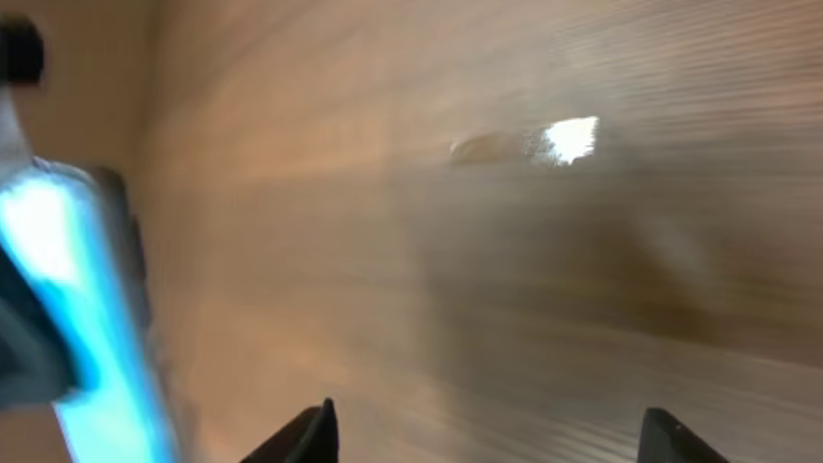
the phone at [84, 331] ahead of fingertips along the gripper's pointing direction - 0.042 m
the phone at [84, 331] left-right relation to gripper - left
